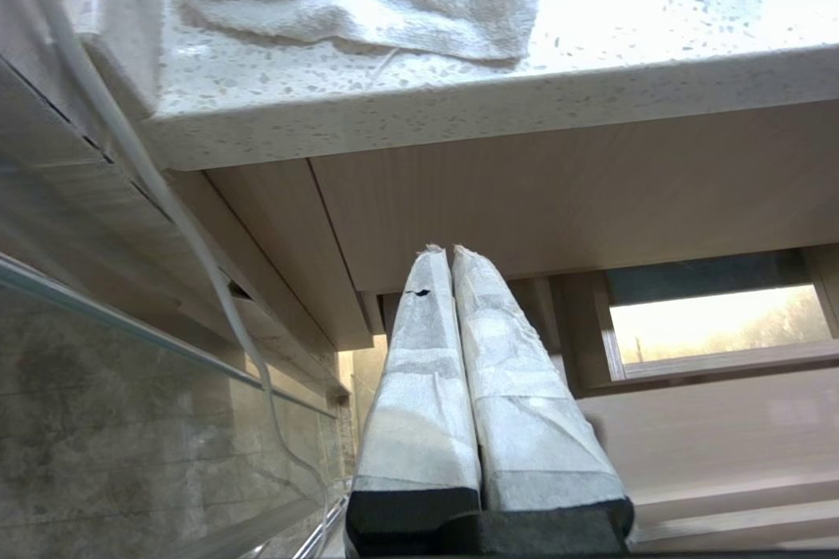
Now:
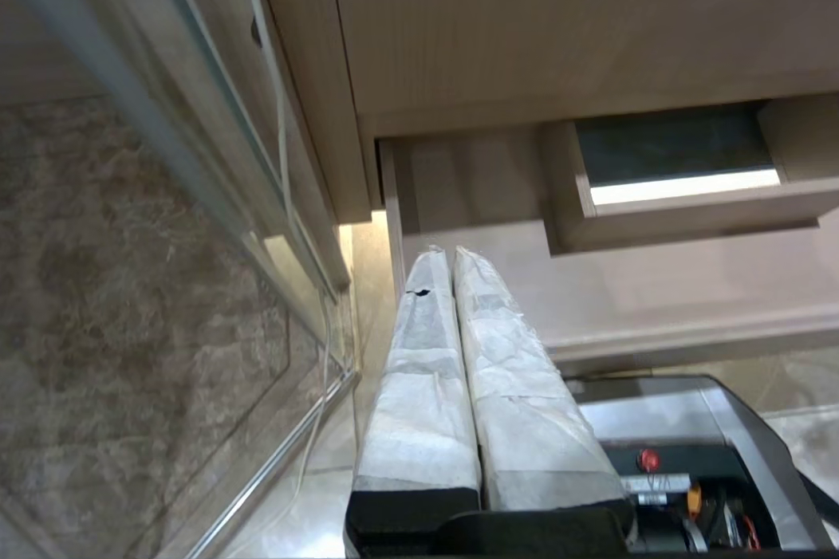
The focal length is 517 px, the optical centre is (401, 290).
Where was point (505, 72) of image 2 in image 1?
[532, 257]
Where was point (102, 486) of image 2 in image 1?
out of view
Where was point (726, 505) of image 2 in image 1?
out of view
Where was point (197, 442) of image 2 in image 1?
out of view
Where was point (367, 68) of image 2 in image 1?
[371, 264]
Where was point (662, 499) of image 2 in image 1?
out of view
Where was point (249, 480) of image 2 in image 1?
out of view
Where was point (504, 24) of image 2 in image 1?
[535, 230]
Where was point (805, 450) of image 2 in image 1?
out of view
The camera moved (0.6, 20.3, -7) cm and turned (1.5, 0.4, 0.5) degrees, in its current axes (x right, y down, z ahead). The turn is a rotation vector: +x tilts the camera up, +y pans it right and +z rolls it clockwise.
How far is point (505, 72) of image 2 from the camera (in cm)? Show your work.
Same point in image 1: (532, 257)
Lens distortion: small
With the camera's turn undone = (532, 257) rotated by (-1.5, -0.4, -0.5) degrees = (528, 269)
Parallax in y = 269 - 72 = 197 px
Pixels from centre = 269 - 290 = -21 px
Depth = (focal length * move down - pixels from centre * move ahead) / parallax = (517 * 20.3 - (-21) * (-7)) / 197 = (10495.1 - 147) / 197 = 10348.1 / 197 = 52.5 cm
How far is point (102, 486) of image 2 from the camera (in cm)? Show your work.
Same point in image 1: out of view, so can't triangulate
Depth ~ 80.4 cm
